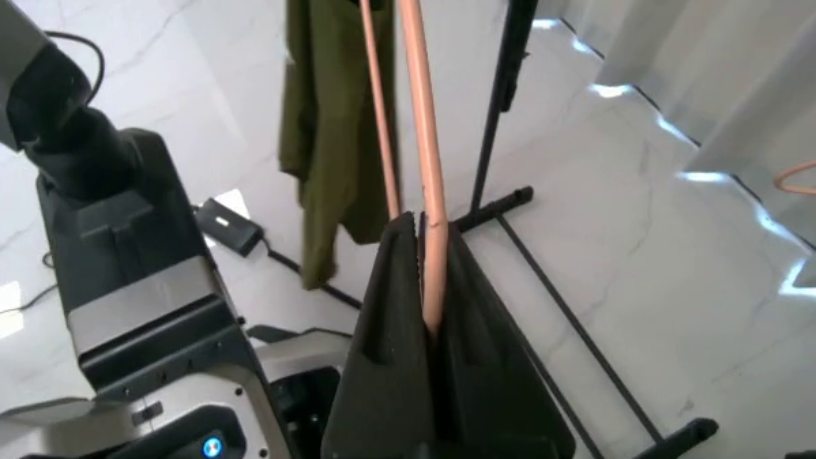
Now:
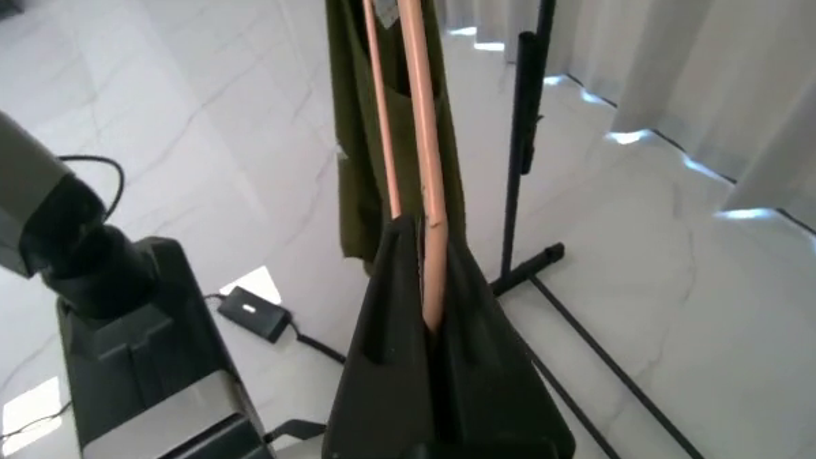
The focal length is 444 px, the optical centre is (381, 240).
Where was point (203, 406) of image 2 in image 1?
[183, 285]
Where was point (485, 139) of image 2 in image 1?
[471, 77]
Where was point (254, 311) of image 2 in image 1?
[226, 224]
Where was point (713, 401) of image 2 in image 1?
[642, 340]
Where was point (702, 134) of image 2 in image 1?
[678, 95]
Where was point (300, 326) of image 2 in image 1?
[271, 243]
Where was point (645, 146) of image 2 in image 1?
[624, 101]
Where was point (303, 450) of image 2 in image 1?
[267, 351]
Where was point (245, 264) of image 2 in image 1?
[221, 181]
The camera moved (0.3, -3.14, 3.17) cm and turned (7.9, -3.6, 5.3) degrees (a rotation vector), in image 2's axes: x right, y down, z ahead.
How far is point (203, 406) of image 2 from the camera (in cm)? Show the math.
Same point in image 1: (183, 285)
Lens distortion: small
Without the rotation = (183, 285) rotated by (-7.9, 3.6, -5.3) degrees = (219, 363)
Disparity in y = 363 - 406 = -43 px
Pixels from centre = 363 - 240 = 123 px
Depth = (focal length * move down - pixels from centre * move ahead) / disparity = (444 * (-3.14) - 123 * 3.17) / (-43) = (-1394.16 - 389.91) / (-43) = -1784.07 / (-43) = 41.5 cm
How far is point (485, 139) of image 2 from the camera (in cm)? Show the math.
Same point in image 1: (471, 77)
Lens distortion: small
Without the rotation = (471, 77) rotated by (-7.9, 3.6, -5.3) degrees = (484, 133)
Disparity in y = 133 - 139 = -6 px, too small to triangulate
Depth ~ 155.5 cm
